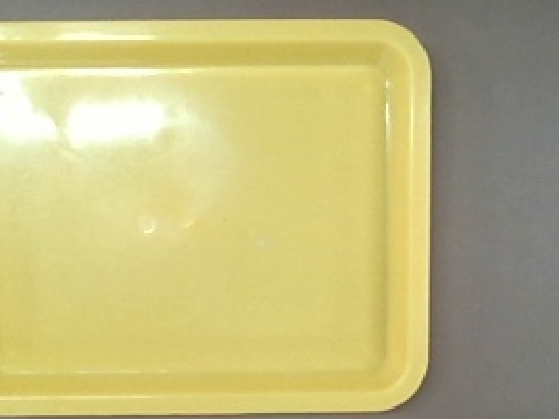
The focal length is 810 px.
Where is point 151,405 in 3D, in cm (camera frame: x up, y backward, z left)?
(-13.8, -55.6, 9.0)

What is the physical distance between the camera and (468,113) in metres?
0.58

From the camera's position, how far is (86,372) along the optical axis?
0.57 m

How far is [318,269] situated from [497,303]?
0.13 m

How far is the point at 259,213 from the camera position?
0.58m

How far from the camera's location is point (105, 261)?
1.895 feet

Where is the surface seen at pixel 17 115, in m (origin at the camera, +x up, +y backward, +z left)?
(0.064, -0.579, 0.183)

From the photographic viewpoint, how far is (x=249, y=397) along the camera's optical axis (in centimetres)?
55.9

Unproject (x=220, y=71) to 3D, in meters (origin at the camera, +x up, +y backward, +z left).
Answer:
(0.094, -0.582, 0.042)

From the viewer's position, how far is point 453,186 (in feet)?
1.91

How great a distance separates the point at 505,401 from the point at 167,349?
24.9 cm

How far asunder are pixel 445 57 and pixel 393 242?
0.13 meters

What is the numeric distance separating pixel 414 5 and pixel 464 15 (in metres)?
0.04

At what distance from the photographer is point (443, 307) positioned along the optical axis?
0.58m

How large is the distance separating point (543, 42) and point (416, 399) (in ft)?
0.88

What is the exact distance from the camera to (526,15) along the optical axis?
1.919 ft

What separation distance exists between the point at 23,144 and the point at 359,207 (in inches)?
9.48

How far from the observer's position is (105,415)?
57.1 cm
